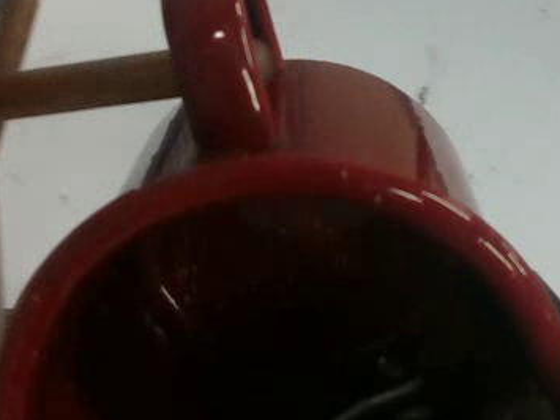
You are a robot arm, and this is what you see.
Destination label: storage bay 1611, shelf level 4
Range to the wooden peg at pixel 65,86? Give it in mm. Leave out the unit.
175
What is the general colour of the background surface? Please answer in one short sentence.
The background surface is a pale, whitish grey.
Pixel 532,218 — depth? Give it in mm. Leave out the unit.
561
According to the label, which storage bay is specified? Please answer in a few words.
Storage bay 1611
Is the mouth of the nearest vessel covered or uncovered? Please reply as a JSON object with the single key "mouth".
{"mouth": "uncovered"}
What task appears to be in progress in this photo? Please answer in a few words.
Hanging a mug on a wooden peg
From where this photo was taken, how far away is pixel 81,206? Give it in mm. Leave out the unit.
505
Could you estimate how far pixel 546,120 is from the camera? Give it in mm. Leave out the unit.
607
